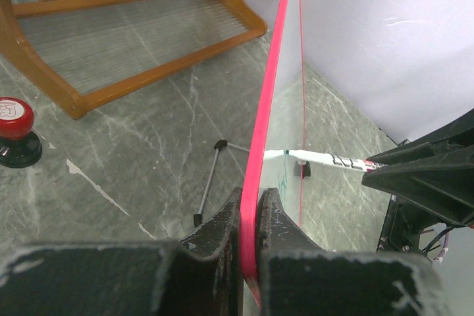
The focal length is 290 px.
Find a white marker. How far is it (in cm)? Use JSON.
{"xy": [358, 164], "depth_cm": 22.5}
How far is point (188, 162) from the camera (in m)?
0.409
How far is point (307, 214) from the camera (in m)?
0.467
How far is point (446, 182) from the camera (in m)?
0.203
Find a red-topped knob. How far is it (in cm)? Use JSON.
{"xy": [11, 114], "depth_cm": 25.5}
